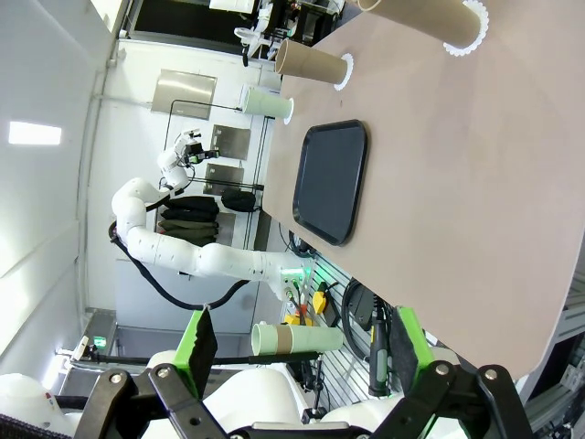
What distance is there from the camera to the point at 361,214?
2.016 ft

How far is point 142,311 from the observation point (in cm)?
406.8

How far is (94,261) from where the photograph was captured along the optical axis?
14.006 ft

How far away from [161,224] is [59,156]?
1.569 metres

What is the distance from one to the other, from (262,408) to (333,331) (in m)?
0.530

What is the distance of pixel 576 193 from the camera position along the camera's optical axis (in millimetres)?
229

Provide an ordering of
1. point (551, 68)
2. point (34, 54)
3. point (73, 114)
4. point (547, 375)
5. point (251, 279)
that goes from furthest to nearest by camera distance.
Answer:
point (73, 114), point (34, 54), point (251, 279), point (547, 375), point (551, 68)

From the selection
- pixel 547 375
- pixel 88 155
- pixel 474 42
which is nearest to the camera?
pixel 474 42

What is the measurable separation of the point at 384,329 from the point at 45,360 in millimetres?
3780

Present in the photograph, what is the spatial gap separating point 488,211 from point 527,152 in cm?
8.6

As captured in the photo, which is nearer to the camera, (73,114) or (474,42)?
(474,42)

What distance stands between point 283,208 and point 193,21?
176.50 inches

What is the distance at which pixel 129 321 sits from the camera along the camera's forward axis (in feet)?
13.283

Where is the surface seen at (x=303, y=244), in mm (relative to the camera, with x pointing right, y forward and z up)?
(34, 1170, -59)

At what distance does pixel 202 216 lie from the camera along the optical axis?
412.0 centimetres

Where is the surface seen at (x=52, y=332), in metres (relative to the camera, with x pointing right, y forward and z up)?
(-2.814, 2.962, -1.219)

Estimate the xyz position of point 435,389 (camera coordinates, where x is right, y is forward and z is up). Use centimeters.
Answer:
(4.2, 8.4, -4.8)

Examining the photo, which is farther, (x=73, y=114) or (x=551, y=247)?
(x=73, y=114)

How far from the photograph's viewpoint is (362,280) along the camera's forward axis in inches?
23.17

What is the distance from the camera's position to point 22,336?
2.243 m

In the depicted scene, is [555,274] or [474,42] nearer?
[555,274]

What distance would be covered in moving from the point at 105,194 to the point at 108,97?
1.395 m

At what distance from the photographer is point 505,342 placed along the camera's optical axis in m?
0.293
